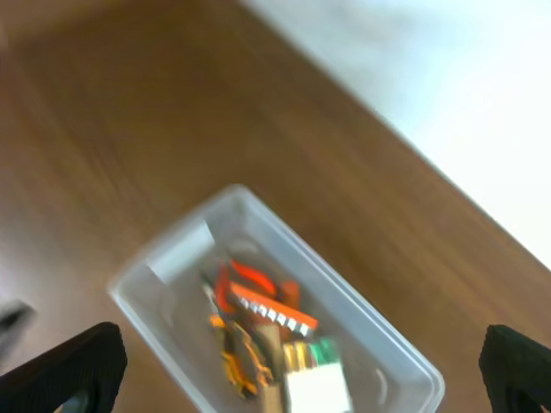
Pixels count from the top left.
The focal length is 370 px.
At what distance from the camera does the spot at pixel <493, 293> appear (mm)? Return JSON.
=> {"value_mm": 490}
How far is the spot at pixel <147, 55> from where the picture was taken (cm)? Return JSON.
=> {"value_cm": 68.8}
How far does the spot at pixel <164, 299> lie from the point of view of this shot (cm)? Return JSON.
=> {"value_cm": 48.5}
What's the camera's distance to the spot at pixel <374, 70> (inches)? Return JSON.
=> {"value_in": 22.6}
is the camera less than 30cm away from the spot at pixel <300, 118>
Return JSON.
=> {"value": false}
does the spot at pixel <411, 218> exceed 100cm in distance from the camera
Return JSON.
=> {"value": false}
